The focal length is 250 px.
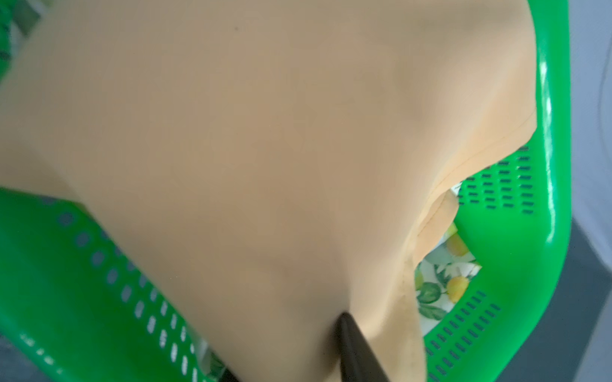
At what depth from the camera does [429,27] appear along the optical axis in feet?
0.30

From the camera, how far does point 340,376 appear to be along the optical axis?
0.284ft

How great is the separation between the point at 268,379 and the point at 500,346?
18.2 centimetres

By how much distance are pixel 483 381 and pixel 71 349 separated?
220mm

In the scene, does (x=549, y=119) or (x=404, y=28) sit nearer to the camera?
(x=404, y=28)

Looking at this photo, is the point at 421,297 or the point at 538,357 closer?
the point at 421,297

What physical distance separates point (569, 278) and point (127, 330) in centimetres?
61.6

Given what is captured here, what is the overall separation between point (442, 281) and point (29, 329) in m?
0.23

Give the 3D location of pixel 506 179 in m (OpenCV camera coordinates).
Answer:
(0.140, -0.008, 0.178)

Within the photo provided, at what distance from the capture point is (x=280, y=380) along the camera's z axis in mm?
75

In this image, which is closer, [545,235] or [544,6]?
[544,6]

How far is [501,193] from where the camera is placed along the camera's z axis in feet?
0.61

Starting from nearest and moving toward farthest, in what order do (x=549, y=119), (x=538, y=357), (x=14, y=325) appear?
(x=14, y=325) < (x=549, y=119) < (x=538, y=357)

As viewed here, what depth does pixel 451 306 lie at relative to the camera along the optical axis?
196mm

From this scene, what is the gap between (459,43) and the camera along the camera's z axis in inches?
3.71

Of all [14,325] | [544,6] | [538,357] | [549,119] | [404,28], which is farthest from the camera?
[538,357]

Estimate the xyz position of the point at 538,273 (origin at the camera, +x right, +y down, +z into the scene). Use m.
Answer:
(0.166, 0.055, 0.183)

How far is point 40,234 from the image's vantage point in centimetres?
6.8

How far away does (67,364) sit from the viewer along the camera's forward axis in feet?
0.22

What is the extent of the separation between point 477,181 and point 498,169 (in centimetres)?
1.8

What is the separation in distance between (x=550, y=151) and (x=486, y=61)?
91 millimetres

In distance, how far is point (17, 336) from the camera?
0.06 m

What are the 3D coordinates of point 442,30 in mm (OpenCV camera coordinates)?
(50, -55, 92)
